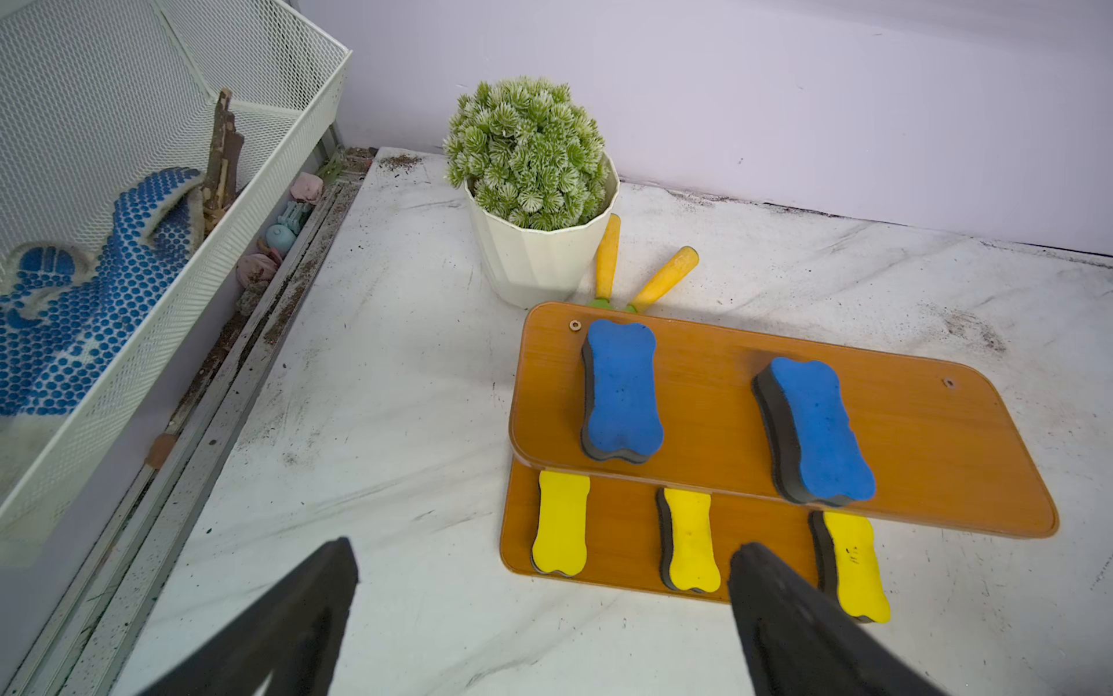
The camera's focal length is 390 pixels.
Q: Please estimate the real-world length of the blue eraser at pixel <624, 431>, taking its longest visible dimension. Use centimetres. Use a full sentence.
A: From one end to the other, the blue eraser at pixel <624, 431> is roughly 6.8 centimetres.
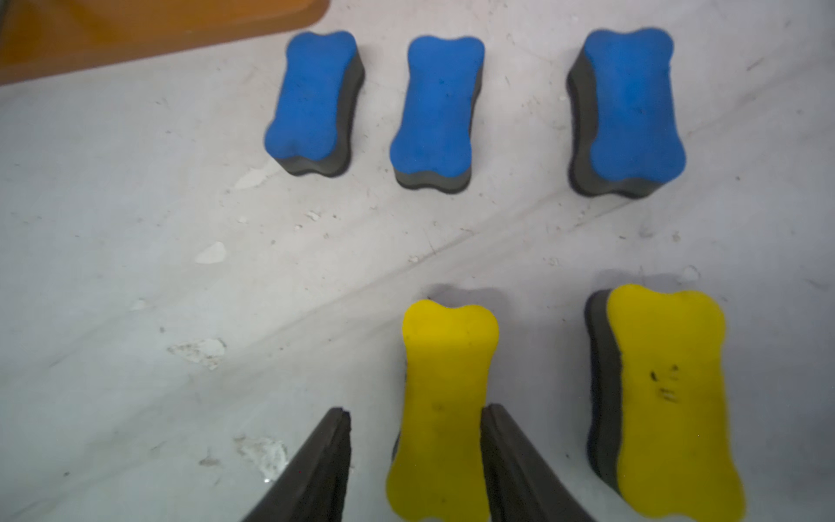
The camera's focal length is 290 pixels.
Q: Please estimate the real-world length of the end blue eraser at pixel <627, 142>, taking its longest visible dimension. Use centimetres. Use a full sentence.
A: From one end to the other, the end blue eraser at pixel <627, 142> is roughly 6.8 centimetres.
